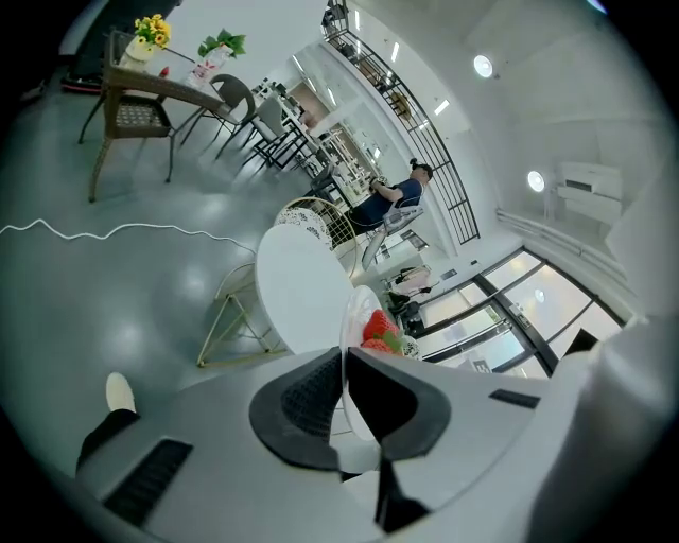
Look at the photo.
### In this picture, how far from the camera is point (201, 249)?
Roughly 77.7 centimetres

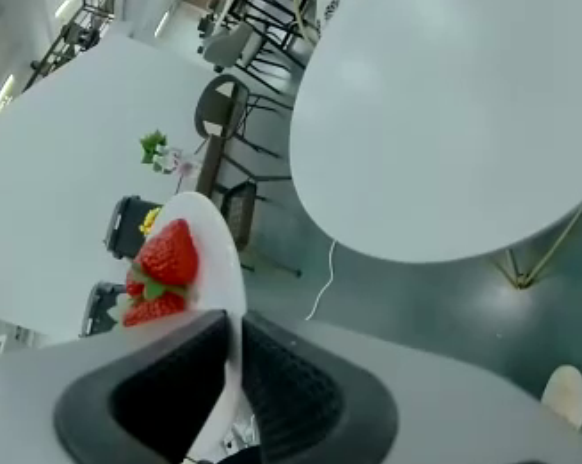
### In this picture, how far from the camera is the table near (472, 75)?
Roughly 20.0 centimetres

